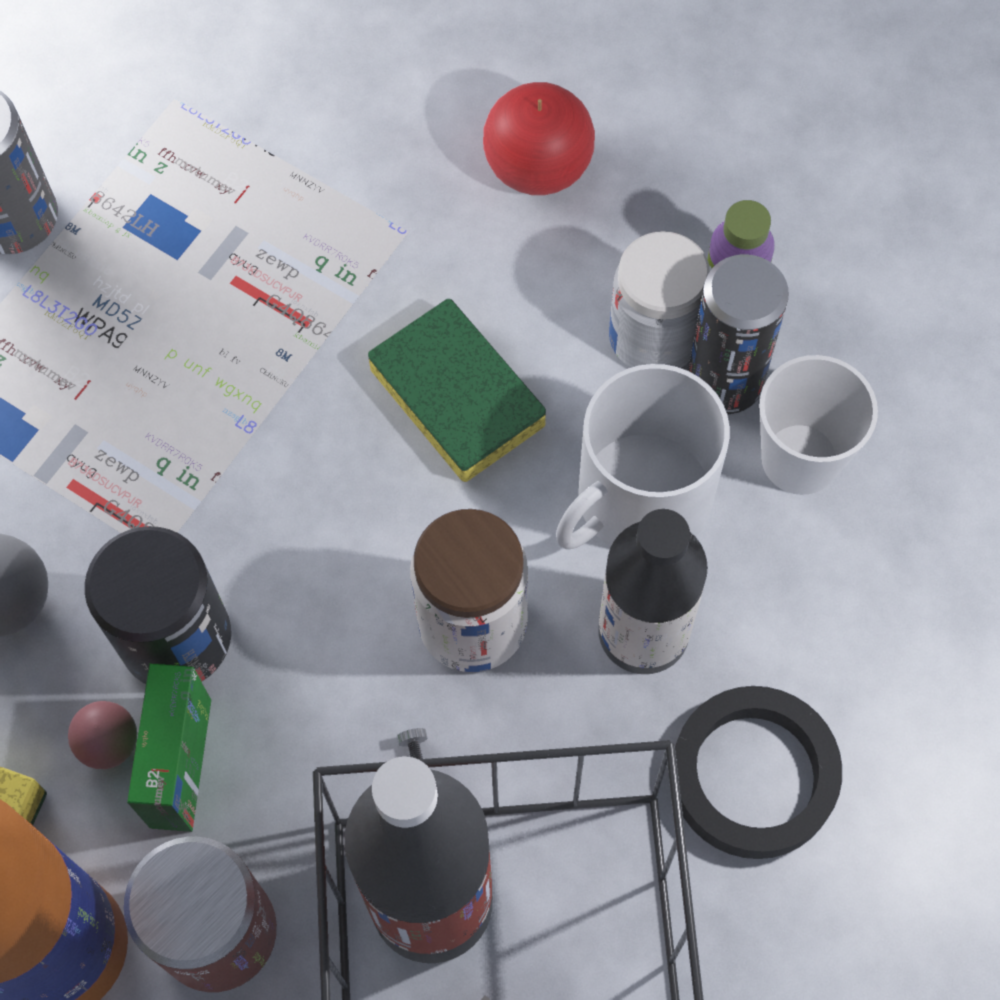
the mug near 647,452 camera distance ... 124.8 cm
the bolt near 412,741 distance from lens ... 116.4 cm
camera range to the jar near 657,300 ... 118.9 cm
viewer distance to the surface at 451,471 ... 124.8 cm
dist the mug near 647,452 to the bolt near 412,741 ... 25.6 cm
